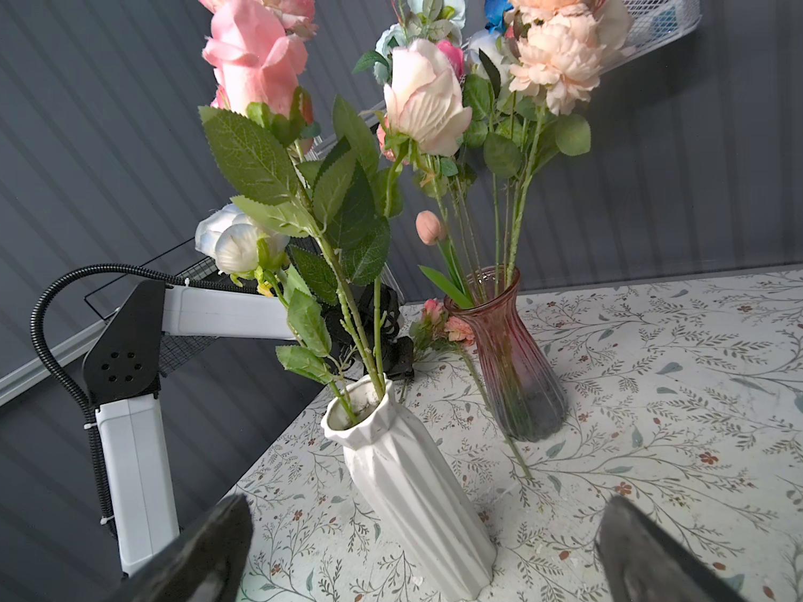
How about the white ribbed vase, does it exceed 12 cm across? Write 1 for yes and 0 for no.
0
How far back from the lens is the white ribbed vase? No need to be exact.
31 cm
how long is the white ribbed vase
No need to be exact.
25 cm
